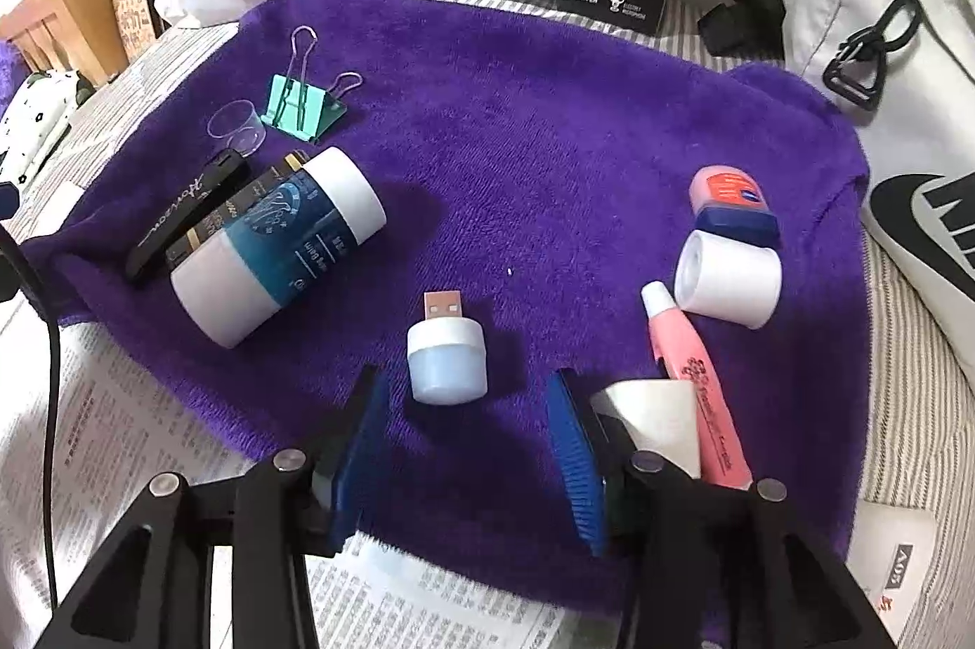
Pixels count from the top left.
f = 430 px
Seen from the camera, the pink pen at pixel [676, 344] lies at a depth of 12.4 centimetres.
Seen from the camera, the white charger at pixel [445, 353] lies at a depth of 11.7 centimetres.
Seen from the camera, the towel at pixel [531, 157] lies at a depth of 17.7 centimetres.
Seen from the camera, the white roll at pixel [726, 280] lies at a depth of 12.0 centimetres.
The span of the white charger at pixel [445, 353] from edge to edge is 2.2 centimetres.
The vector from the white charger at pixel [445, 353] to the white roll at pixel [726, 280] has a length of 9.0 centimetres.
